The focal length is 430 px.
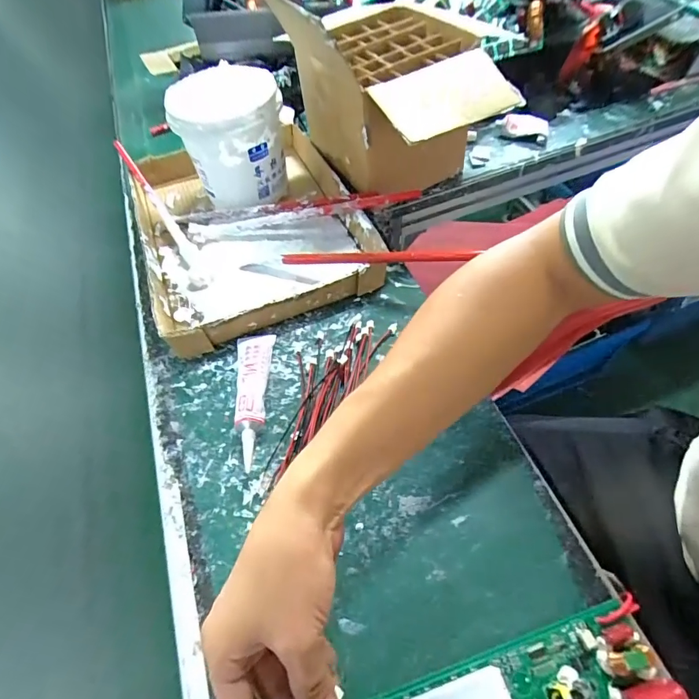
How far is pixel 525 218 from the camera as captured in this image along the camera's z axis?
103.6 centimetres

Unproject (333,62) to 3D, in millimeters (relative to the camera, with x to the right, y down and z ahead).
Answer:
(-16, -272, 404)

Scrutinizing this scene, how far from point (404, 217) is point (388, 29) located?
203 millimetres

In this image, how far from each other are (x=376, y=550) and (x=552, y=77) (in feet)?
2.162

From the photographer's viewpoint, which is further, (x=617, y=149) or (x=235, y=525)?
(x=617, y=149)

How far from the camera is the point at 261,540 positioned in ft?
0.729

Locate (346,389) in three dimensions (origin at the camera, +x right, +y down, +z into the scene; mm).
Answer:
(-3, 36, 385)

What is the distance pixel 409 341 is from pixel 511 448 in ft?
0.469

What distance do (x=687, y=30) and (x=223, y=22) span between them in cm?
65.4

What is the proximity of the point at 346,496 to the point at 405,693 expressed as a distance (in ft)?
0.435

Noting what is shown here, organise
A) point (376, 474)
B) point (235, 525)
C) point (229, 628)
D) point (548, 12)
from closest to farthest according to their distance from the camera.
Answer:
point (229, 628) < point (376, 474) < point (235, 525) < point (548, 12)

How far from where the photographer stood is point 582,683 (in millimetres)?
258

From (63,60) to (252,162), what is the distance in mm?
1110

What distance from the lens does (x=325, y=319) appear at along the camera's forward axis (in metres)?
0.434

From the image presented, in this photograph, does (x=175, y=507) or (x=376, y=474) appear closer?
(x=376, y=474)

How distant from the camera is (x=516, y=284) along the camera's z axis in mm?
280

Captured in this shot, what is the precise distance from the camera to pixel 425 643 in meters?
0.277

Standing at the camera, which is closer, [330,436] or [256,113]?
[330,436]

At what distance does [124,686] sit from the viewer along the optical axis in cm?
102.8

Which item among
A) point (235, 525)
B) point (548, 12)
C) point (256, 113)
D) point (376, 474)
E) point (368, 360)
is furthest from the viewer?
point (548, 12)

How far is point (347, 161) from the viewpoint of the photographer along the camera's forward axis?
50.7 cm

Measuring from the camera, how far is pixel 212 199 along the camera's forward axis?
0.548 meters

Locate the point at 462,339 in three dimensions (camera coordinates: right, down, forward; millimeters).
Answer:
(74, -7, 280)
